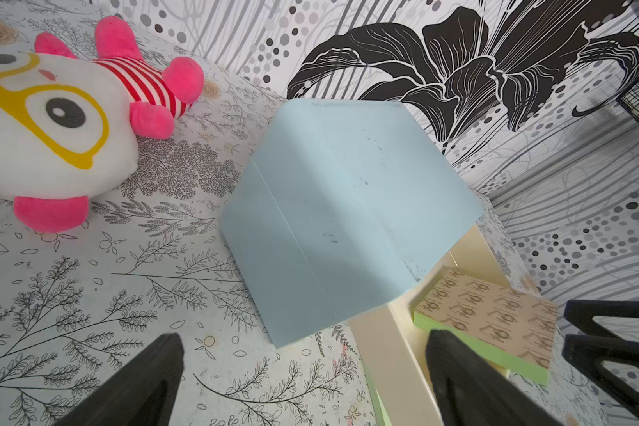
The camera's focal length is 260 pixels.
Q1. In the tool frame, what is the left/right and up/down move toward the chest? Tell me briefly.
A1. Jog 27 millimeters right and 16 millimeters up.

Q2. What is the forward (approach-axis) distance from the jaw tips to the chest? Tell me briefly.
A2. Estimated 71 millimeters.

